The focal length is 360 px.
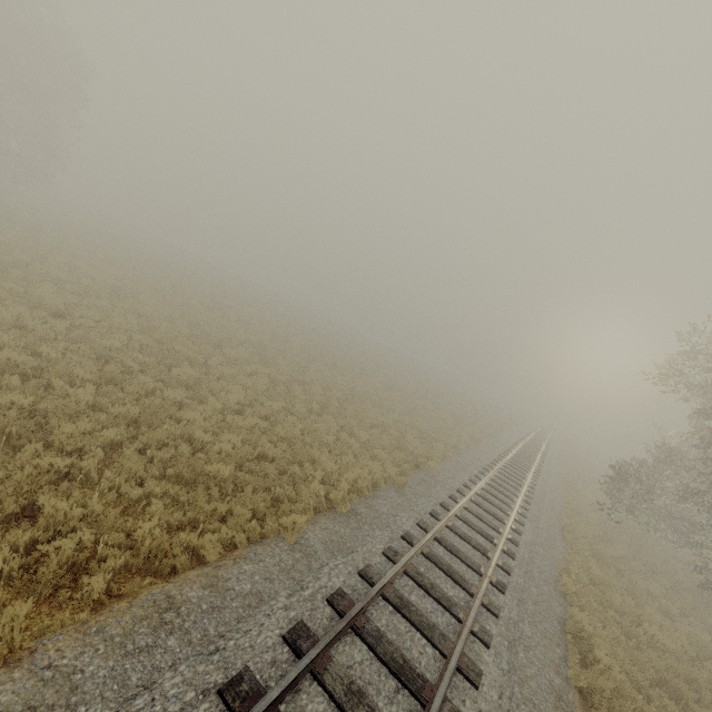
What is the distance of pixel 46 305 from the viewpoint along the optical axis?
12.5 metres

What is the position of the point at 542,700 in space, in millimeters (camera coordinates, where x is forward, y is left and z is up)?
(6215, -3253, -6011)

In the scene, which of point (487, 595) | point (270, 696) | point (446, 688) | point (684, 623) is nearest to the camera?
point (270, 696)

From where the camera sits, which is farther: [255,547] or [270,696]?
[255,547]

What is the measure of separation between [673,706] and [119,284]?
2638 cm

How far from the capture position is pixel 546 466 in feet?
88.4

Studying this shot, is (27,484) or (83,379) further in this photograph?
(83,379)

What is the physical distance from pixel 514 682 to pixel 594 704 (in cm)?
219

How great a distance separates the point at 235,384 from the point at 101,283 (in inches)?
421

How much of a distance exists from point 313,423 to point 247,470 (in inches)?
190

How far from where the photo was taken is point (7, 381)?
7895mm

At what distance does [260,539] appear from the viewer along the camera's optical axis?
7.21m

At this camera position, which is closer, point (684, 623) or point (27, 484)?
point (27, 484)

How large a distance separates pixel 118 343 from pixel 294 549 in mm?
9523

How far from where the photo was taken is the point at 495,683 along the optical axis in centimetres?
592

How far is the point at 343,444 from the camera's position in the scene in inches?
514

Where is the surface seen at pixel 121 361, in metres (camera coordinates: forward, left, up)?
(11.48, 7.55, -0.16)

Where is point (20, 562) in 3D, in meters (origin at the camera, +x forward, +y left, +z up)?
(4.76, 4.48, -2.76)

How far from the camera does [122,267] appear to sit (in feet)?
80.1

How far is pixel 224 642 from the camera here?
182 inches

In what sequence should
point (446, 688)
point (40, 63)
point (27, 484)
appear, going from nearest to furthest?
point (446, 688) → point (27, 484) → point (40, 63)

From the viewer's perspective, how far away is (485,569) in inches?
353
